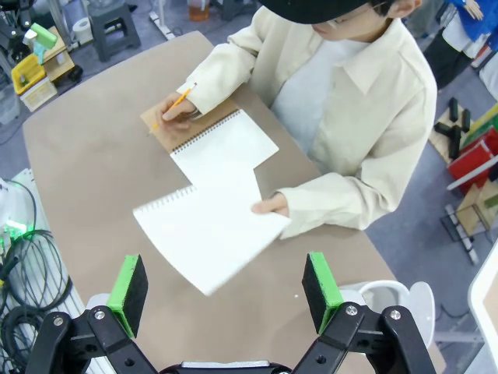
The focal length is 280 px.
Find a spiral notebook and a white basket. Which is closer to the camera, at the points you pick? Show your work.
Spiral notebook: at (226, 135), depth ≈ 64.0 cm
White basket: at (43, 89), depth ≈ 144.7 cm
Compare the depths: 64.0 < 144.7
Closer: spiral notebook
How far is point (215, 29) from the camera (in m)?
1.910
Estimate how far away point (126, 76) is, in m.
0.672
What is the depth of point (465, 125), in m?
1.858
